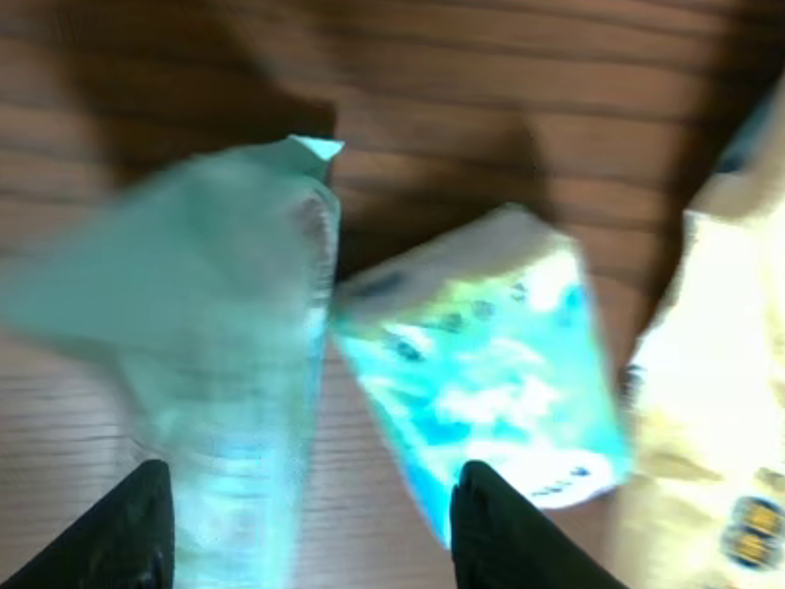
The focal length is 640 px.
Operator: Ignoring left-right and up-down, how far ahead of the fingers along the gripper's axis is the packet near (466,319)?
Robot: 1.6 in
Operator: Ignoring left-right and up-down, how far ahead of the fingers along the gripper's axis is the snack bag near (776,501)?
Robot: 2.0 in
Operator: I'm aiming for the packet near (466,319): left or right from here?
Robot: right
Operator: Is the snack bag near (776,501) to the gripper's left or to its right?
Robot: right
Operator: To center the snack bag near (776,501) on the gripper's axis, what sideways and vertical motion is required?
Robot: 4.8 in to the right, then 2.0 in down
